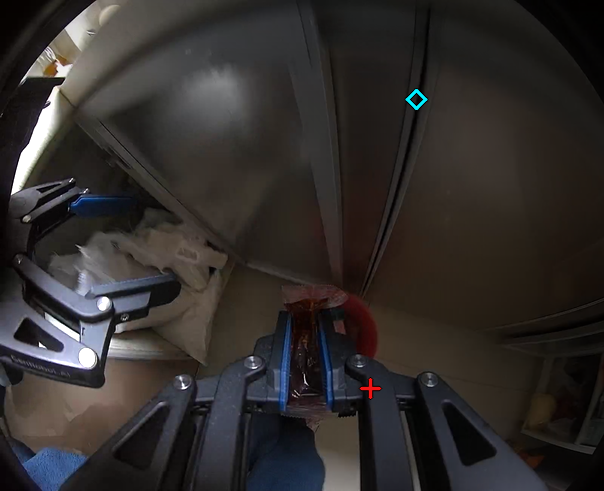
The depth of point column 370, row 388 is 6.5 cm.
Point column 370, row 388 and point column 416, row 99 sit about 14.7 cm from each other.
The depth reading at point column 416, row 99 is 9.8 cm.
